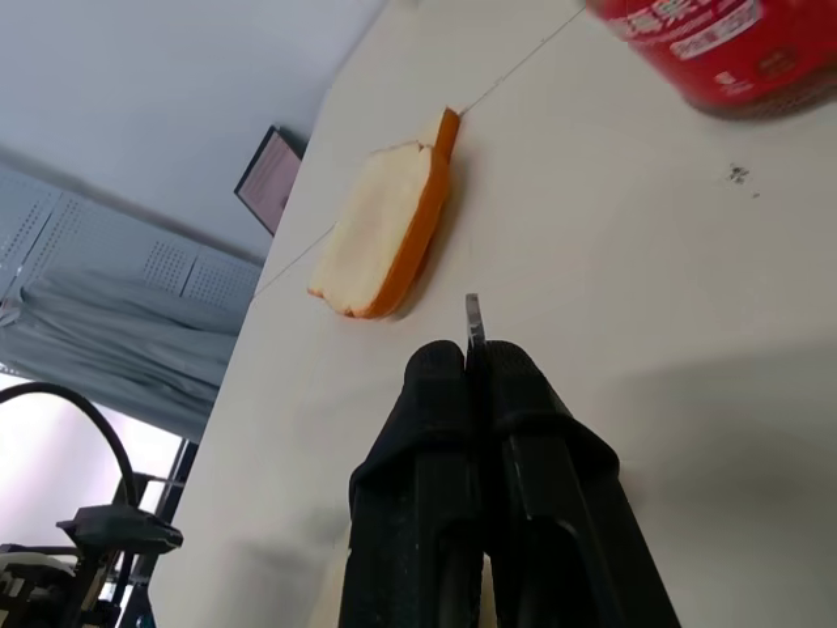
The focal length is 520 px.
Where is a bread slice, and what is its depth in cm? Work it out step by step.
Location: (382, 234)
Edge pixels: (346, 314), (423, 144)
Span in pixels = sqrt((423 - 346)^2 + (314 - 144)^2) = 187 px
True span: about 10.5 cm
Distance from the camera = focal length * true span / span in pixels = 520 * 10.5 / 187 = 29.2 cm
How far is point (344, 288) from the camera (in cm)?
30.9
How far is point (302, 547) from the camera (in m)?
0.28
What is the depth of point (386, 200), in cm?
29.7
